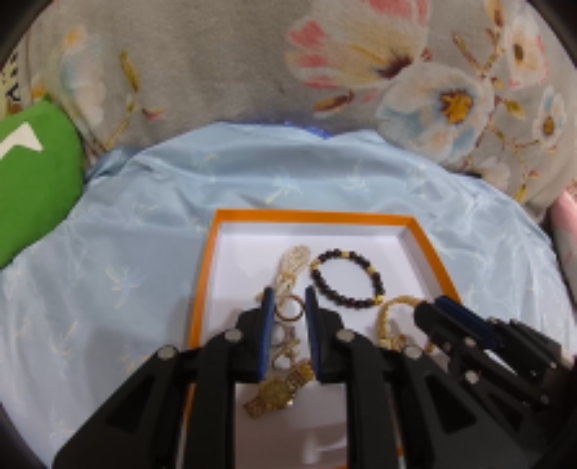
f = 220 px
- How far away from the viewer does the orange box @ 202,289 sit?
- Approximately 14 centimetres.
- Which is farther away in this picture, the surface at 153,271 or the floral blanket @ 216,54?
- The floral blanket @ 216,54.
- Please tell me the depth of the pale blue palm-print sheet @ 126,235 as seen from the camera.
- Approximately 19 centimetres.
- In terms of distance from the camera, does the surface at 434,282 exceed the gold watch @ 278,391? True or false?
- True.
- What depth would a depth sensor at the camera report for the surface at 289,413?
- Approximately 11 centimetres.
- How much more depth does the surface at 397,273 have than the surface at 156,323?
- Approximately 6 centimetres.
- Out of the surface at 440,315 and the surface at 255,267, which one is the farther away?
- The surface at 255,267.
